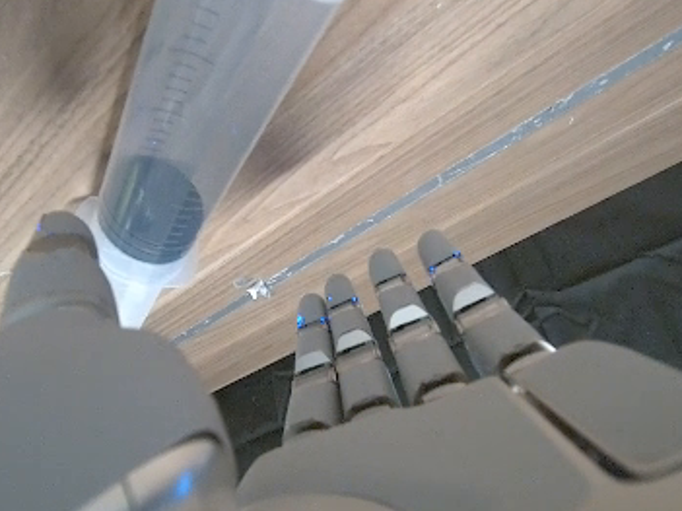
Please determine whether the spot at (436, 119) is closer to the camera than the spot at (543, 228). Reply YES or NO.
YES

Compute the depth of the spot at (646, 152) in camera coordinates.
~17.5 in

The spot at (14, 156) is less than 4 in from camera, true? Reply YES or NO.
NO

The spot at (0, 28) and the spot at (461, 212): which is further from the camera?
the spot at (461, 212)

Estimate the real-world distance between the spot at (0, 28) and the spot at (646, 152).
~19.7 in

Let me know the depth of the spot at (644, 241).
~19.9 in

